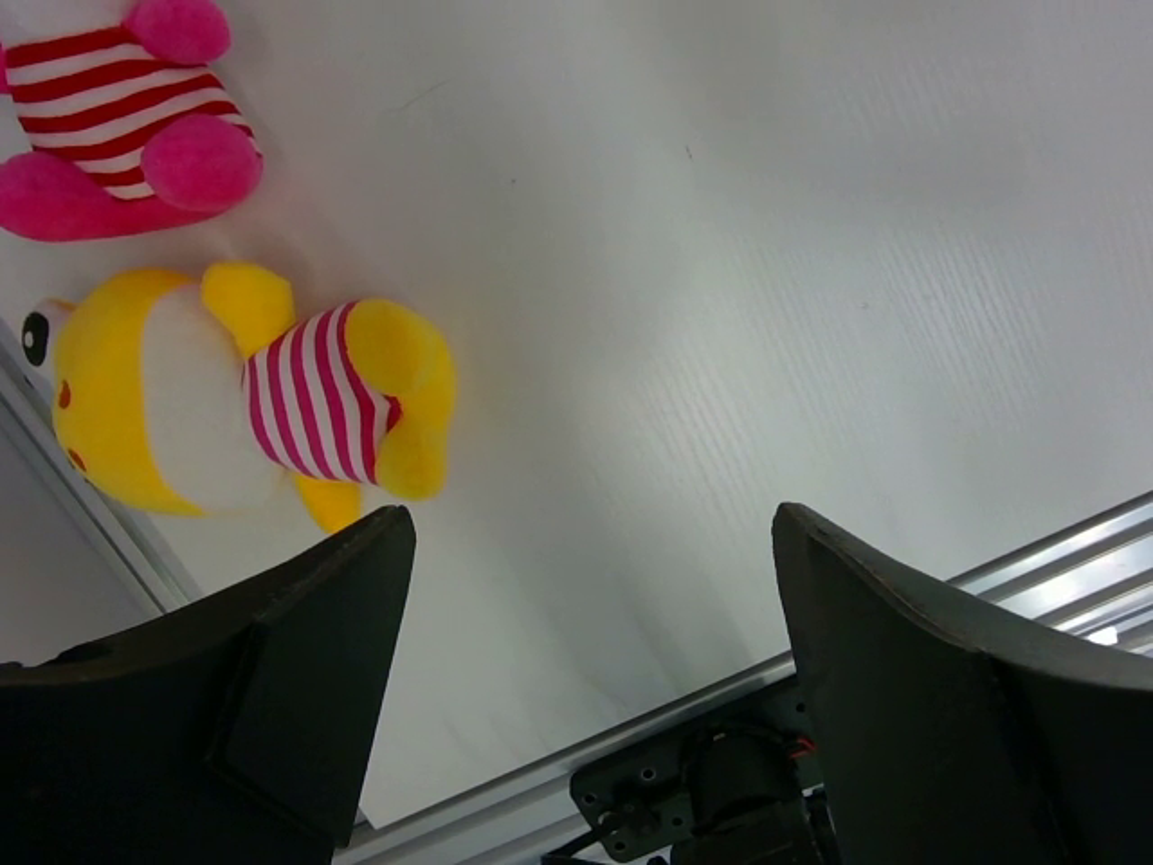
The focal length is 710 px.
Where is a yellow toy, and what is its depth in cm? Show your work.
Position in the image: (199, 395)
Opposite edges: (222, 508), (249, 266)
Span in pixels = √((249 - 222)² + (508 - 266)²) = 244 px
True span ≈ 11.1 cm
Depth = focal length × true span / span in pixels = 710 × 11.1 / 244 = 32.3 cm
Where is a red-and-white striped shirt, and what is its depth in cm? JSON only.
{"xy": [94, 94], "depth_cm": 27.1}
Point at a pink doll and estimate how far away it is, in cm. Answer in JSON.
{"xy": [141, 143], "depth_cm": 28.6}
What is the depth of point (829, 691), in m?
0.113
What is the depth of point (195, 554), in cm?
39.7
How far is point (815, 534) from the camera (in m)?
0.122
